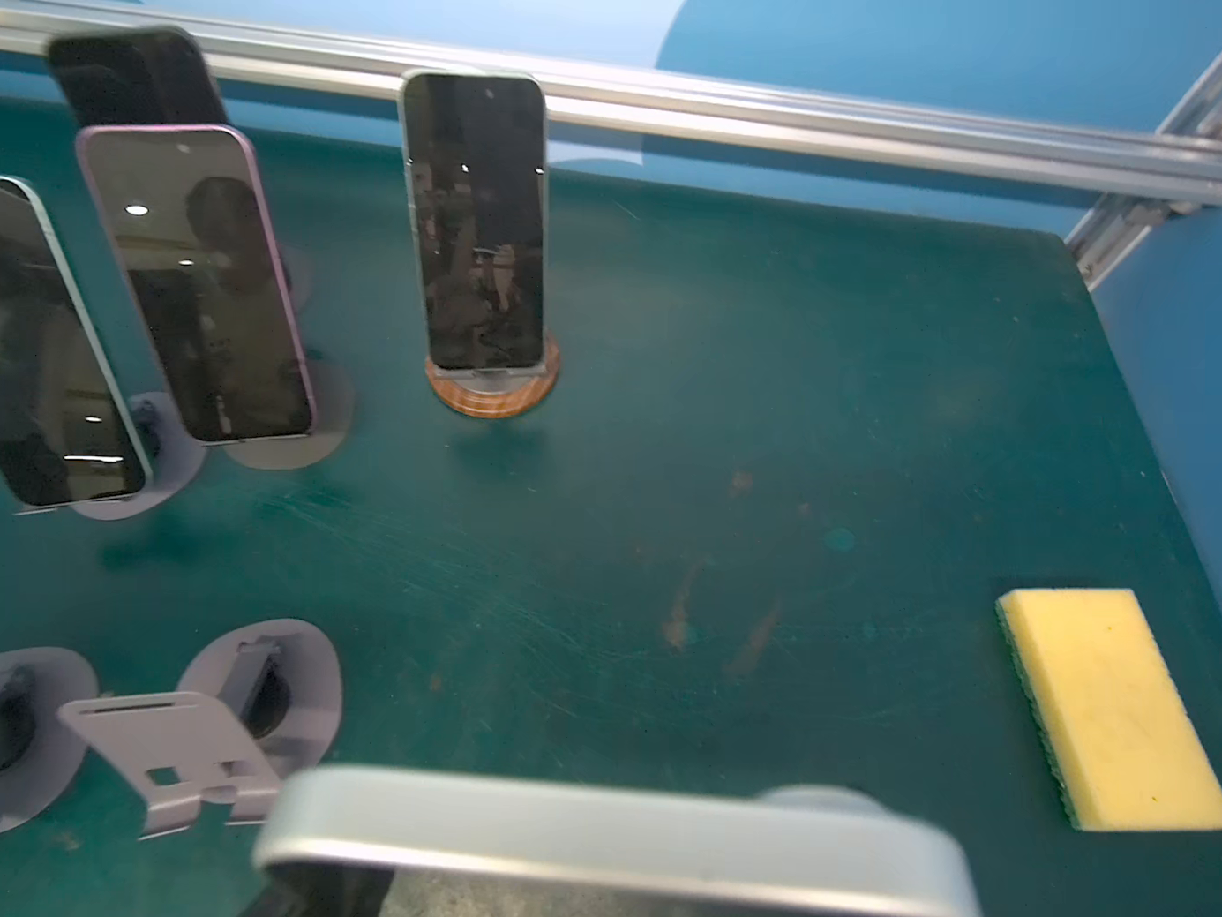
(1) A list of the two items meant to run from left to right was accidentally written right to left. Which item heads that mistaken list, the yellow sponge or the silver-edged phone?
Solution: the yellow sponge
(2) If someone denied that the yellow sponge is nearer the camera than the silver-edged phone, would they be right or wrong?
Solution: right
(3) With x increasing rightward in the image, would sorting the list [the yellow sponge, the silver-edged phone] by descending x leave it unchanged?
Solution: yes
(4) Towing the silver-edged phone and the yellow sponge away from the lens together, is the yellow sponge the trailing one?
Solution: no
